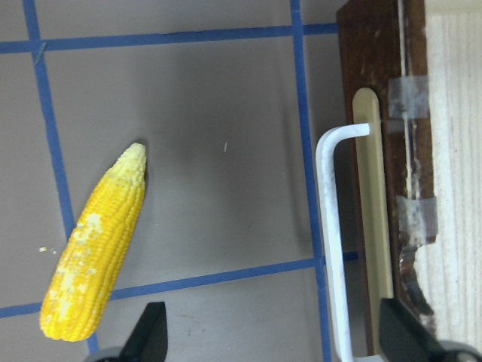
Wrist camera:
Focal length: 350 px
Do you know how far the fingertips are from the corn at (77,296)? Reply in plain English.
The fingertips are 20.4 cm from the corn.
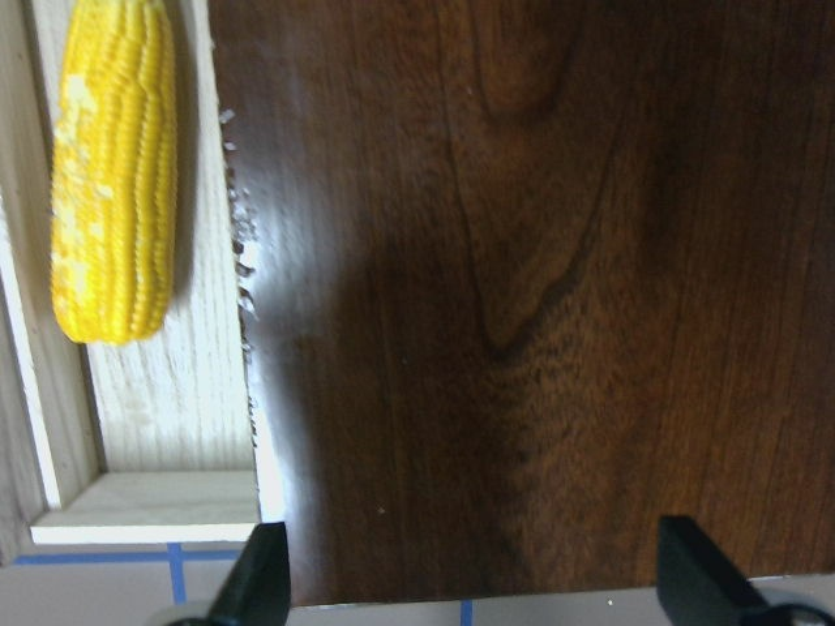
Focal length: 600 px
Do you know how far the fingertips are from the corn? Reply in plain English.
The fingertips are 21.1 cm from the corn.
